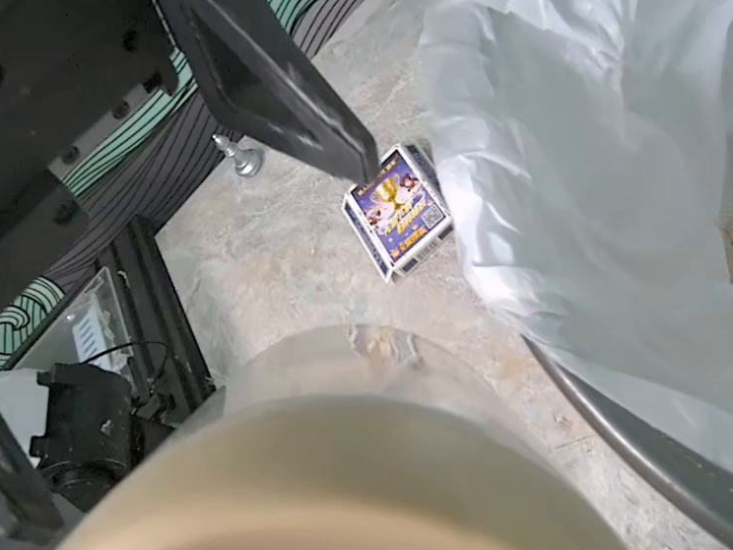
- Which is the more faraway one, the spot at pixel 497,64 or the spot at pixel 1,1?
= spot at pixel 497,64
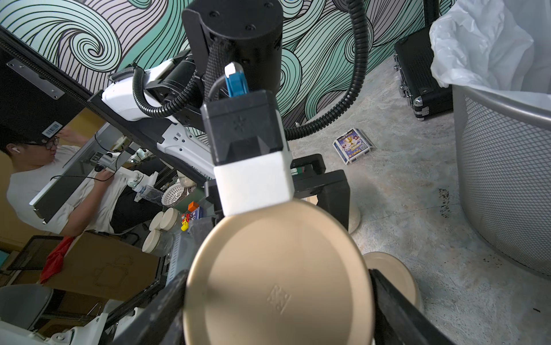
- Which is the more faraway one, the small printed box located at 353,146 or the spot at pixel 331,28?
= spot at pixel 331,28
